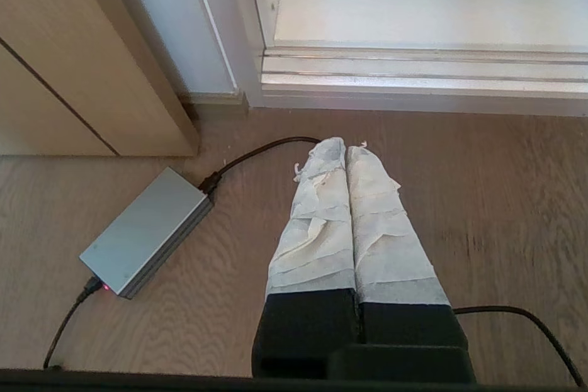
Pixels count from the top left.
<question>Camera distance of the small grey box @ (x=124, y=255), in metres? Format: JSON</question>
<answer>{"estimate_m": 0.673}</answer>
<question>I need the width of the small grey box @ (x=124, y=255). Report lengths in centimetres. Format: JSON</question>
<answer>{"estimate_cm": 10.9}</answer>
